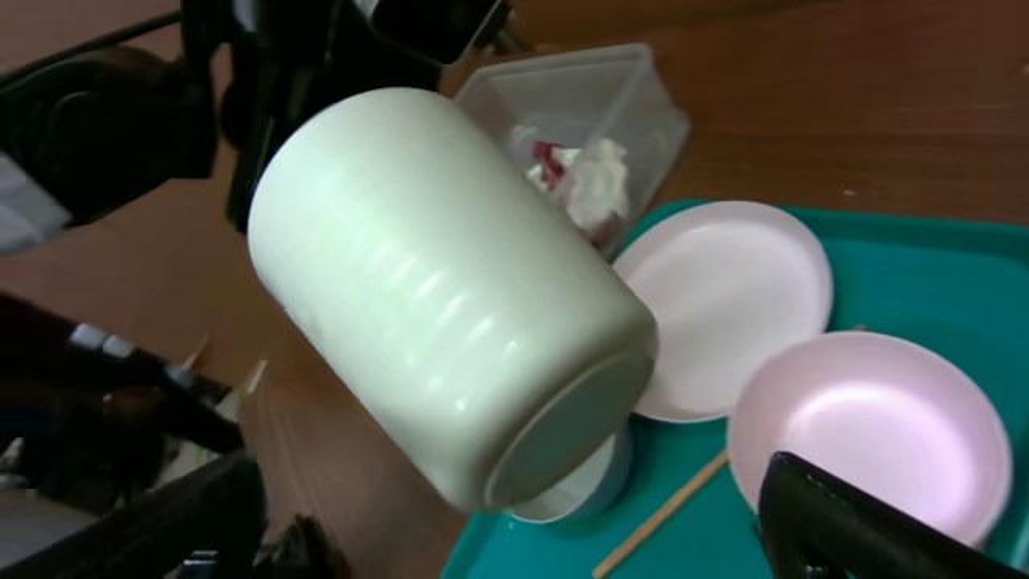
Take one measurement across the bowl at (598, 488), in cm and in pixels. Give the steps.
Actual size ≈ 8.3 cm
Opposite edges: (538, 524), (631, 455)
Size in pixels = √((631 − 538)² + (524 − 455)²) = 116 px
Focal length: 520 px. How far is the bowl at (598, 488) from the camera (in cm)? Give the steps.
Depth = focal length × actual size ÷ size in pixels = 520 × 8.3 ÷ 116 = 37.2 cm
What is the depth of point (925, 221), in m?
0.324
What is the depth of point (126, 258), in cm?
88.6
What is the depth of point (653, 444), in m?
0.378
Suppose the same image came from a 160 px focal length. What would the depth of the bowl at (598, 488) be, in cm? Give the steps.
Depth = focal length × actual size ÷ size in pixels = 160 × 8.3 ÷ 116 = 11.4 cm
